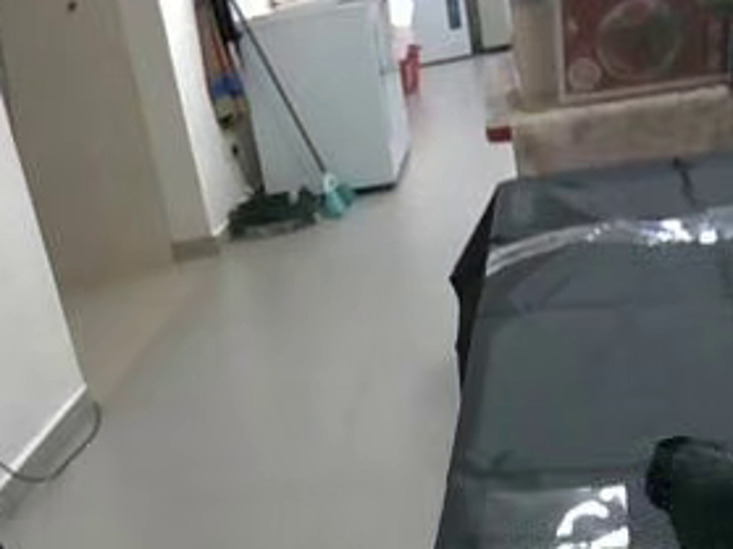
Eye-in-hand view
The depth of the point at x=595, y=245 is 741 mm.
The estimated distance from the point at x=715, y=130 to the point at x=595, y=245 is 531 mm.
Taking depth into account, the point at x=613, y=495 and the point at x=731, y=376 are 121 mm apart.
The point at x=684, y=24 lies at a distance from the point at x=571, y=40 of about 117 mm.
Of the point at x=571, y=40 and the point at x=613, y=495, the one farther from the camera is the point at x=571, y=40.
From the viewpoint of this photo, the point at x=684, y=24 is 1220 mm away.
